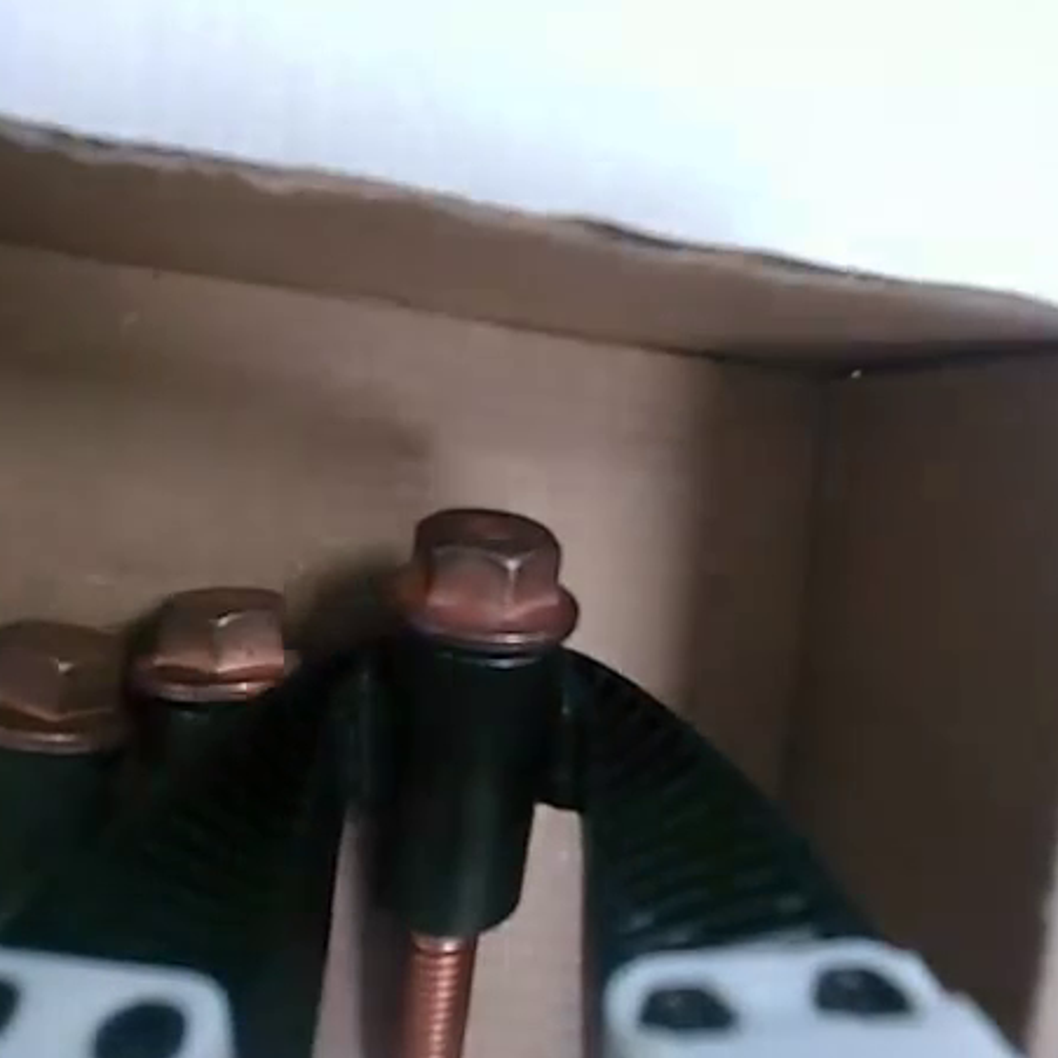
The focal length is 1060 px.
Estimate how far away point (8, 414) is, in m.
0.12
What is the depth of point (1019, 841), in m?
0.10
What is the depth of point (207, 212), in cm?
9.4
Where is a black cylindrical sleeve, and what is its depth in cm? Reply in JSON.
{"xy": [456, 761], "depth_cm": 11.4}
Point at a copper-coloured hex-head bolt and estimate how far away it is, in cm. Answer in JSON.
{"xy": [482, 578], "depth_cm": 10.9}
